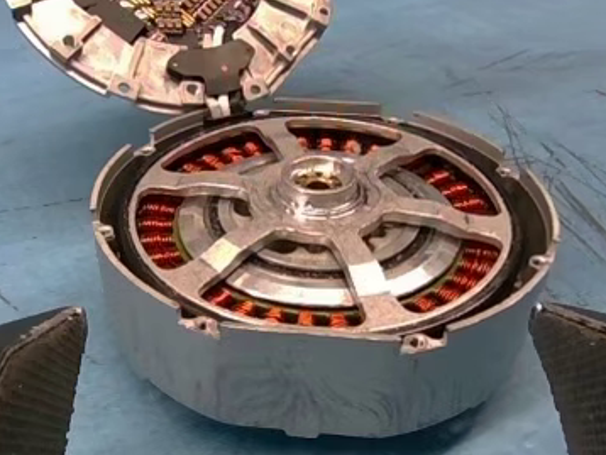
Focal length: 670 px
Q1. Looking at this photo, what's the depth of the surface at (58, 301)?
[A] 157 millimeters
[B] 88 millimeters
[C] 49 millimeters
A1. [A]

Q2. Based on this photo, what's the distance between the surface at (410, 416) and the spoked rotor seen at (315, 186)?
[A] 124 millimeters
[B] 58 millimeters
[C] 579 millimeters
[D] 268 millimeters
A2. [B]

Q3. Which of the spoked rotor seen at (315, 186) and the surface at (295, 350) is the camera farther from?
[A] the surface at (295, 350)
[B] the spoked rotor seen at (315, 186)
A3. [B]

Q4. Which of the surface at (5, 100) or the surface at (358, 144) is the shorter distance from the camera?
[A] the surface at (358, 144)
[B] the surface at (5, 100)
A4. [A]

Q5. Check whether the surface at (410, 416) lies at a greater depth than the surface at (407, 39).
[A] No
[B] Yes
A5. [A]

